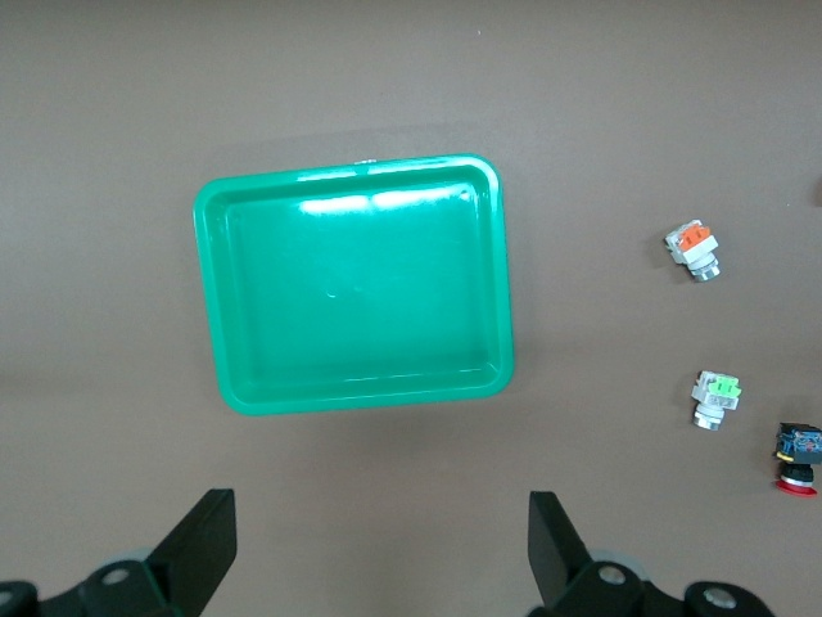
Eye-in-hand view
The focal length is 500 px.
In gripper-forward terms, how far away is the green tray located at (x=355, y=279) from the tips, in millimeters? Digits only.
409
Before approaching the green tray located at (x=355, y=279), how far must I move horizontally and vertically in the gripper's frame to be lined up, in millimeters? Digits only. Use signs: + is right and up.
(-58, 66)
